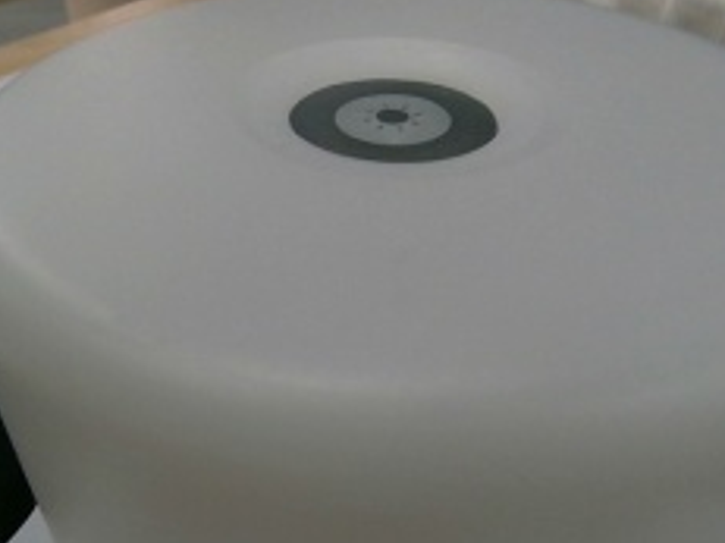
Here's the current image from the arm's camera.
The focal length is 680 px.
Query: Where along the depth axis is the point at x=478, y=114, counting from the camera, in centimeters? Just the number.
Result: 7.0
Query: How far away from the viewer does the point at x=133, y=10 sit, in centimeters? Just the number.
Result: 48.8
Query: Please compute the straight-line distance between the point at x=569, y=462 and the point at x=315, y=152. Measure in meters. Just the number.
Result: 0.035
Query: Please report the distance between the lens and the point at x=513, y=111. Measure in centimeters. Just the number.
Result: 7.0
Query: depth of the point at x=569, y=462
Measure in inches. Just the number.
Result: 1.8
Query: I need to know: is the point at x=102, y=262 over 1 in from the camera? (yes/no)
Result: Yes
